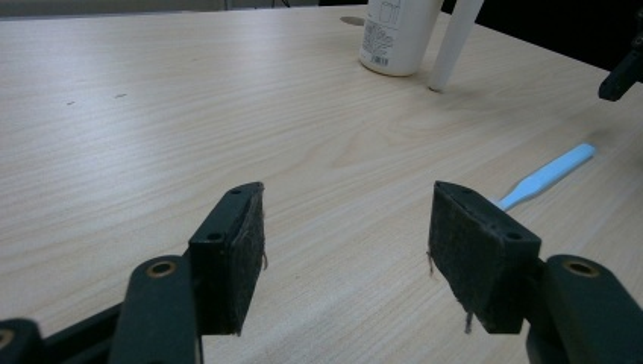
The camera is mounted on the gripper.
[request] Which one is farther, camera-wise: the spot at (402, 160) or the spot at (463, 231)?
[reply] the spot at (402, 160)
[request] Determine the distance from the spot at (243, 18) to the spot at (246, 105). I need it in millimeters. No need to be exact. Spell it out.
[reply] two hundred sixty-eight millimetres
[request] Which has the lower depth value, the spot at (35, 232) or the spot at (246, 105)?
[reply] the spot at (35, 232)
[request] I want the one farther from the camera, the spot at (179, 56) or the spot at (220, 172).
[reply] the spot at (179, 56)
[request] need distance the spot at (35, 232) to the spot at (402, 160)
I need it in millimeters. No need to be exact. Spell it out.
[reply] two hundred twenty-seven millimetres
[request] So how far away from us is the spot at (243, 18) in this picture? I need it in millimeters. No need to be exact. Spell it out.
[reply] four hundred eighty-two millimetres
